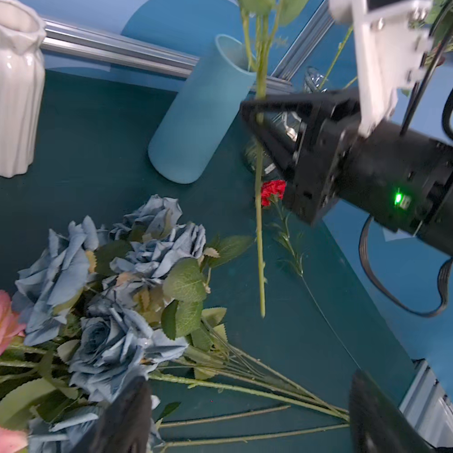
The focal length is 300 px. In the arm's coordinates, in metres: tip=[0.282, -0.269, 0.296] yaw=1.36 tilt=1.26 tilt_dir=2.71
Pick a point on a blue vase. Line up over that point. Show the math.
Blue vase: pixel (198, 113)
Going straight down, the gripper lands at: (73, 448)
Offset right in the image ≈ 0.014 m
Offset up in the image ≈ 0.335 m
Image right, in the arm's axes = (cos(yaw), sin(yaw)) = (cos(1.36), sin(1.36)) = (0.209, 0.978)
Image up, in the arm's axes = (-sin(yaw), cos(yaw)) = (-0.978, 0.209)
Move = offset right × image right + offset up × image up = 0.014 × (0.209, 0.978) + 0.335 × (-0.978, 0.209) = (-0.325, 0.084) m
Goal = tip + move = (0.282, -0.269) + (-0.325, 0.084) = (-0.043, -0.185) m
Distance to move = √((-0.325)² + 0.084²) = 0.336 m
Lined up to begin with (within 0.02 m)? 0.336 ≥ 0.02, so no
